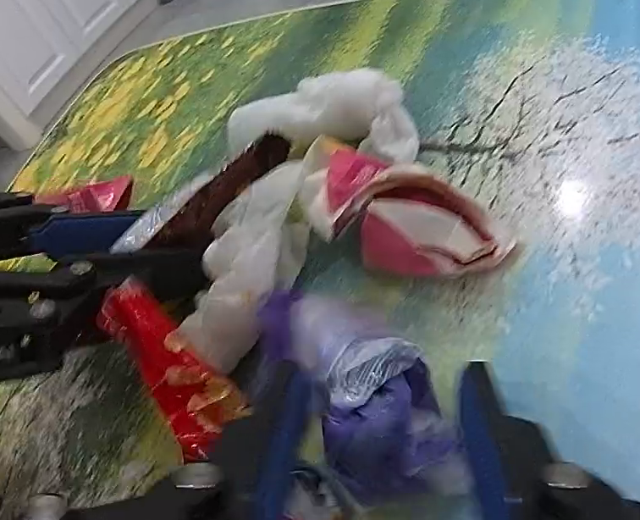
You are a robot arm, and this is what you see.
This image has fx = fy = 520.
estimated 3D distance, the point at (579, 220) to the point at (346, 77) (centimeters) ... 9.8
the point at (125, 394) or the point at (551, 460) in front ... point at (551, 460)
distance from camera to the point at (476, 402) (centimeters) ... 9.7
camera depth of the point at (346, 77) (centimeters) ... 18.4
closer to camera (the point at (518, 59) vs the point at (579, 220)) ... point at (579, 220)
